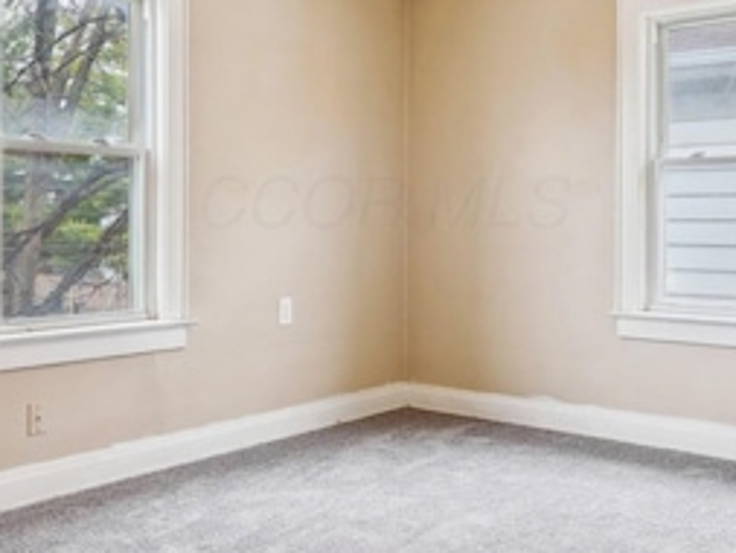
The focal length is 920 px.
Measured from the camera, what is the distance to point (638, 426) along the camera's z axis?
4.41m

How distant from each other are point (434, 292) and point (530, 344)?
2.11ft

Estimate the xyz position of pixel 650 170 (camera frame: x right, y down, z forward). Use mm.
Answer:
(1362, -518, 4361)

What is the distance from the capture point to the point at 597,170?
4.50 meters

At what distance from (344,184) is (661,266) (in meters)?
1.67

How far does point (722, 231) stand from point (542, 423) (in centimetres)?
133

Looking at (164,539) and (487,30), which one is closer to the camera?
(164,539)

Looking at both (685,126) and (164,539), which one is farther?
(685,126)

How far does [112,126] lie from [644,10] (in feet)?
8.27

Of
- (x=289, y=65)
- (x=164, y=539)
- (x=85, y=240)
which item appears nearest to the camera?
(x=164, y=539)

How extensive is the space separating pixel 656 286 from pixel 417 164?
4.95 feet

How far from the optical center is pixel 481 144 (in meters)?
4.90

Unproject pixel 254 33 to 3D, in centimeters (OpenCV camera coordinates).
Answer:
(-54, -118, 434)

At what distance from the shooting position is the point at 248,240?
173 inches

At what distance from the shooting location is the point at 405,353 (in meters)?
5.30

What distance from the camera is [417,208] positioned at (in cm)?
520

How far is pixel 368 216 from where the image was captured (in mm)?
5018

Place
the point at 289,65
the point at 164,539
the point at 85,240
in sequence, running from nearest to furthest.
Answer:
the point at 164,539 → the point at 85,240 → the point at 289,65

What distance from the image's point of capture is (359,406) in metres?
4.99

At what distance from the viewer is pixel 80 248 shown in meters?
3.79

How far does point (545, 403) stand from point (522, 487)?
3.56 feet

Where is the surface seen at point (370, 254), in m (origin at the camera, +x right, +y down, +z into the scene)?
(0.02, -0.13, 5.05)

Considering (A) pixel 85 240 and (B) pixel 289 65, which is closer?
(A) pixel 85 240
